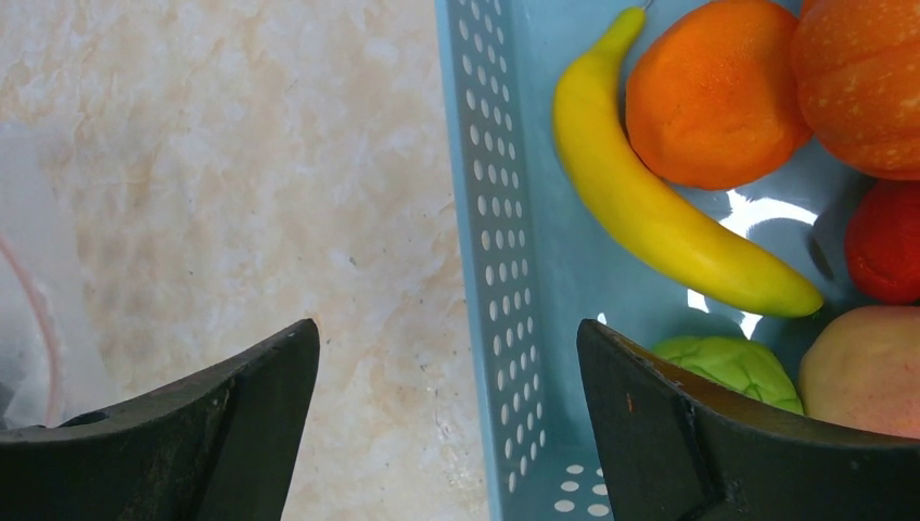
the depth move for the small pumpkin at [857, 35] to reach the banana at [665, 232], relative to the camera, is farther
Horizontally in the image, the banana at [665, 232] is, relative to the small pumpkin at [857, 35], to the left.
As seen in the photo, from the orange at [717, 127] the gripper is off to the left.
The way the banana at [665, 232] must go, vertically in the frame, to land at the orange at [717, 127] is up.
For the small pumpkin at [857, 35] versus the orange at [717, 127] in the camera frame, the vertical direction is up.
